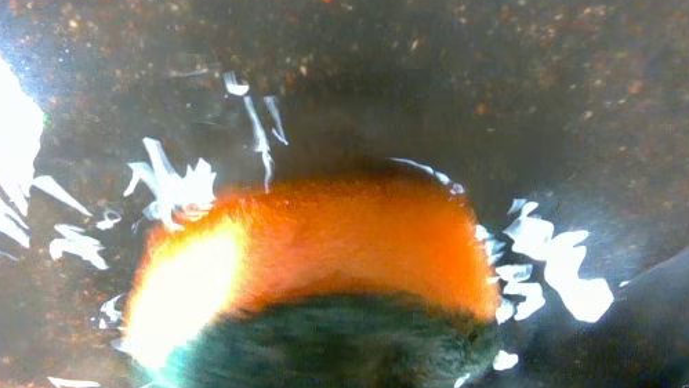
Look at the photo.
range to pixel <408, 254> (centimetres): 6.9
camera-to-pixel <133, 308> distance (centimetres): 8.6
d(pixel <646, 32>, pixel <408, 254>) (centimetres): 5.0
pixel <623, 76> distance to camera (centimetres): 7.3
